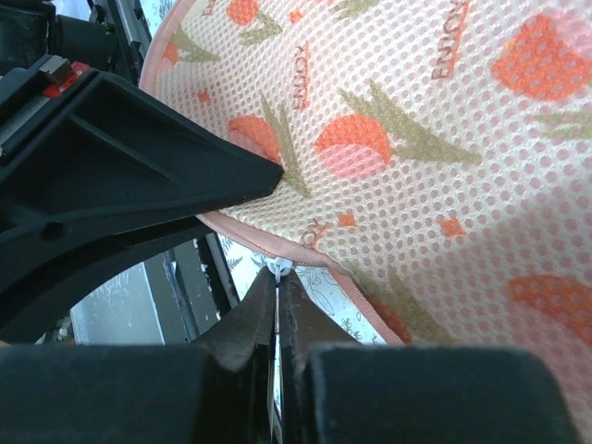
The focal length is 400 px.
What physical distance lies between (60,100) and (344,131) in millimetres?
103

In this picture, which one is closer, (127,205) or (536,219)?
(536,219)

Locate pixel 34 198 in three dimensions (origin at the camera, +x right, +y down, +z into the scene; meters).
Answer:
(-0.092, -0.008, 0.136)

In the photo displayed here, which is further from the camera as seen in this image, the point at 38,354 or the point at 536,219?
the point at 536,219

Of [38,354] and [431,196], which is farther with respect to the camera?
[431,196]

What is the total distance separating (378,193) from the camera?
12.1 cm

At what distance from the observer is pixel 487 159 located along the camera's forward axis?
0.100m

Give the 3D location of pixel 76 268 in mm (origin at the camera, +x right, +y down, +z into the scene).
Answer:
(-83, 18, 147)

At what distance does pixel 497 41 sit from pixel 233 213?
3.81 inches

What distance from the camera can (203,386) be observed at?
0.034 meters

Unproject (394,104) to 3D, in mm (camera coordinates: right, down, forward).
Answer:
(28, -34, 118)

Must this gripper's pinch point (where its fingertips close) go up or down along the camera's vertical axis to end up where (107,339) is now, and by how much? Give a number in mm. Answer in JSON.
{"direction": "down", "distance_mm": 153}

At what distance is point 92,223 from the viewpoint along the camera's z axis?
13.2cm

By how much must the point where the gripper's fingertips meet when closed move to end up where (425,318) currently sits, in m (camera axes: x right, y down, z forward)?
(0.043, 0.007, -0.035)

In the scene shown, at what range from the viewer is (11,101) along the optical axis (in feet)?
0.448

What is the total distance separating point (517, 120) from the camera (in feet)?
0.313

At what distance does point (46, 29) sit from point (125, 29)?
8.1 centimetres

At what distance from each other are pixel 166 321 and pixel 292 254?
1.038ft

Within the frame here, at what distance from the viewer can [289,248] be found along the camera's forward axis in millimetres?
131

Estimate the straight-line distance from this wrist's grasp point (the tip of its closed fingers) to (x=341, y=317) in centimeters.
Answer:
9.0

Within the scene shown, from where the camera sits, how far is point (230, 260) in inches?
12.24

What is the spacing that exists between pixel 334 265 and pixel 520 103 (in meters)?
0.065

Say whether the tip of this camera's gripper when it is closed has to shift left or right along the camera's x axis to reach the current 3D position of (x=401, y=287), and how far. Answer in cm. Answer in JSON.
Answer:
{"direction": "right", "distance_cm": 3.7}

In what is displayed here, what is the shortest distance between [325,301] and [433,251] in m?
0.134

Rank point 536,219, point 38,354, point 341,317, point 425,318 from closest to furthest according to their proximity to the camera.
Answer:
1. point 38,354
2. point 536,219
3. point 425,318
4. point 341,317

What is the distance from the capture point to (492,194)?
0.324ft

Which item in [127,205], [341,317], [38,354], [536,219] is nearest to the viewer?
[38,354]
